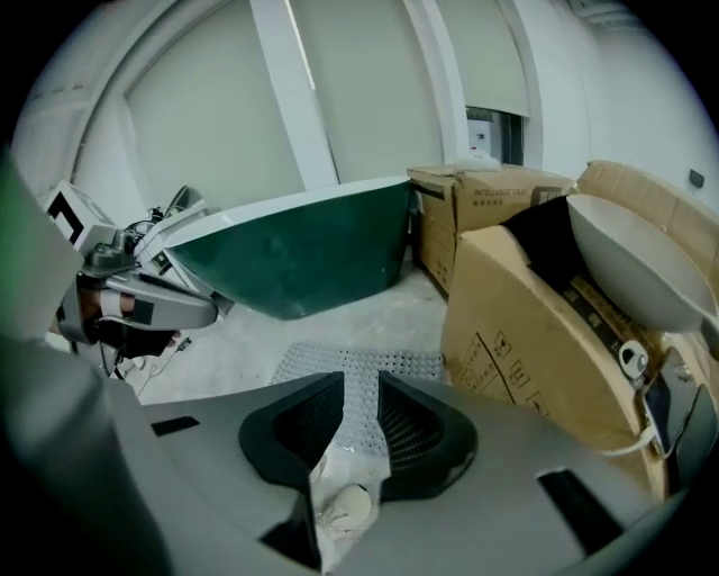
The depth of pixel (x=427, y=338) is 621 mm.
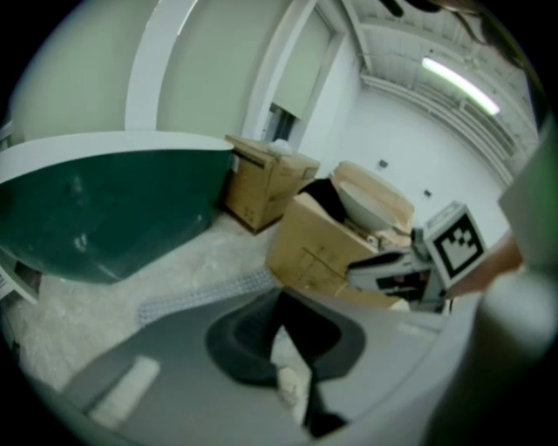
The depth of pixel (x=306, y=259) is 498 mm.
